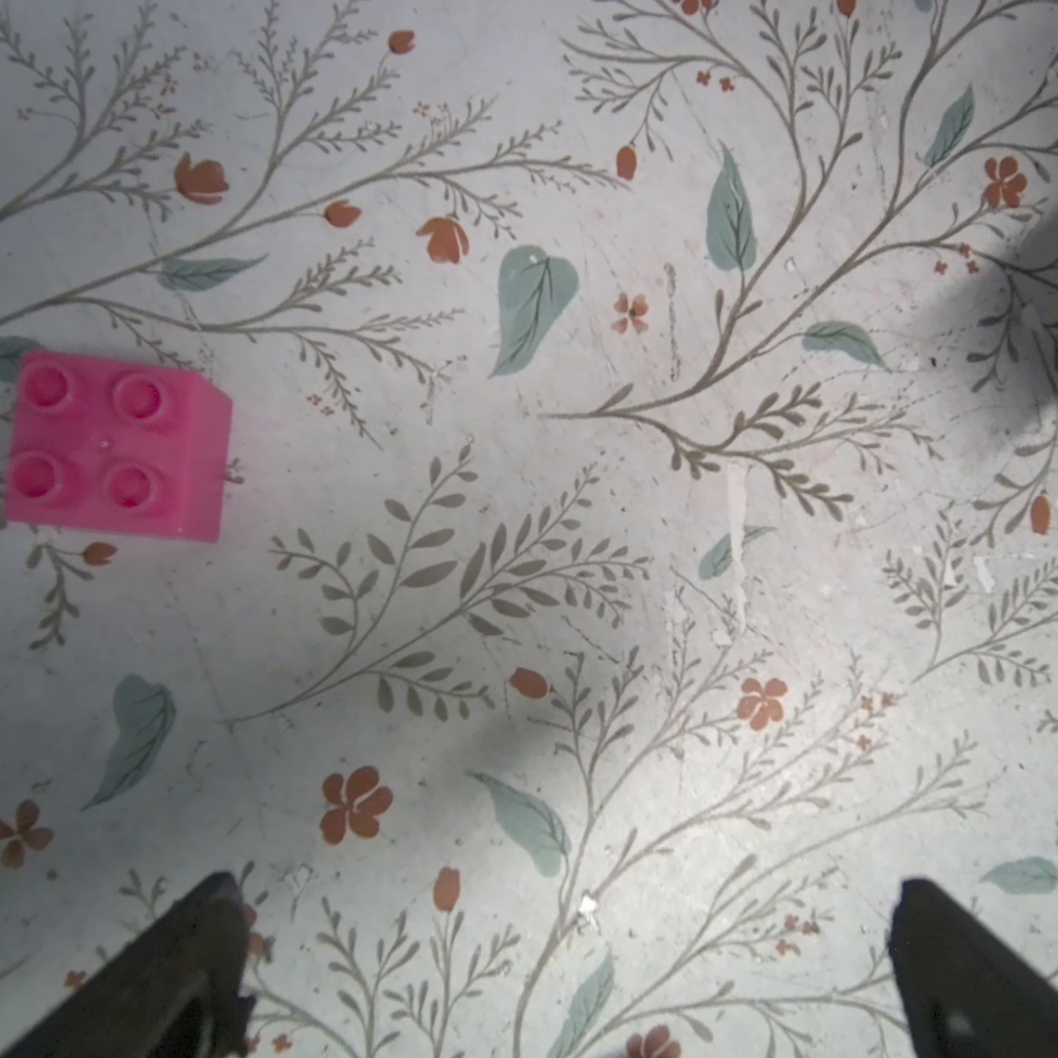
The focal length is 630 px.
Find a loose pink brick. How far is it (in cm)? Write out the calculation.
Position in the image: (116, 443)
Opposite edges: (109, 532), (129, 362)
Span in pixels = sqrt((129 - 109)**2 + (532 - 362)**2) = 171 px
Real span ~ 3.2 cm
Distance = focal length * real span / span in pixels = 630 * 3.2 / 171 = 11.8 cm
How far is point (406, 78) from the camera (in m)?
0.15
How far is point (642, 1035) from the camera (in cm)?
15.7
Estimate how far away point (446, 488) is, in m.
0.15
